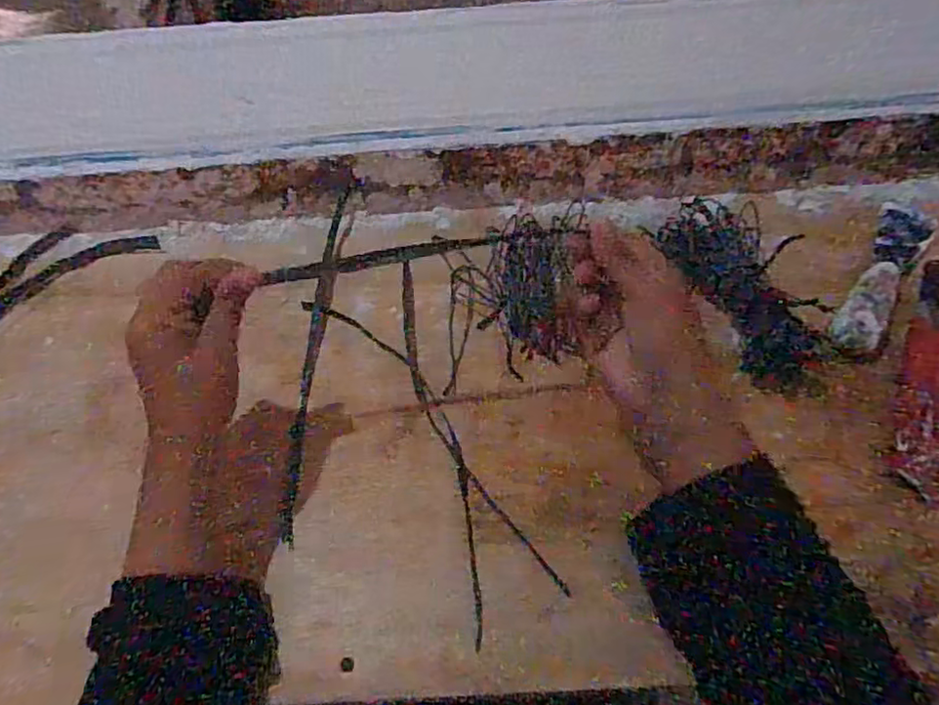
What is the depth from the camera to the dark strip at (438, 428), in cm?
44.8
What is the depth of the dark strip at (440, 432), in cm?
44.6
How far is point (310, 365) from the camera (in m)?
0.472
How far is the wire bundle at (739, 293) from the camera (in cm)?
47.4
